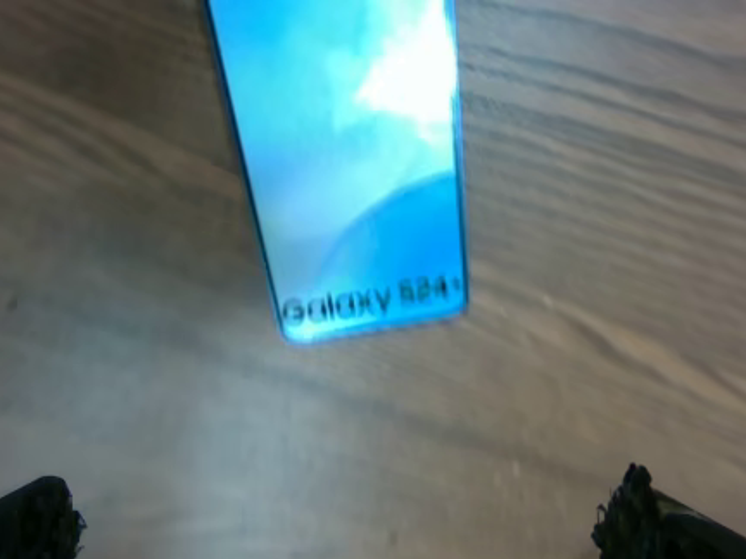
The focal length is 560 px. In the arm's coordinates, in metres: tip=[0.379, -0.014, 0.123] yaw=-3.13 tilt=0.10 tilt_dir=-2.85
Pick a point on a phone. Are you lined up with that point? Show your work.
Phone: pixel (339, 68)
Where the gripper would land: (315, 264)
Gap right in the picture ≈ 0.009 m
Gap up in the picture ≈ 0.067 m
Picture right, in the arm's axes = (cos(yaw), sin(yaw)) = (cos(-3.13), sin(-3.13)) = (-1.000, -0.012)
Picture up, in the arm's axes = (-sin(yaw), cos(yaw)) = (0.012, -1.000)
Move = gap right × picture right + gap up × picture up = 0.009 × (-1.000, -0.012) + 0.067 × (0.012, -1.000) = (-0.008, -0.067) m
Goal = tip + move = (0.379, -0.014) + (-0.008, -0.067) = (0.371, -0.081) m
Length of the move = √((-0.008)² + (-0.067)²) = 0.067 m
Lined up (within 0.02 m)? 0.067 ≥ 0.02, so no
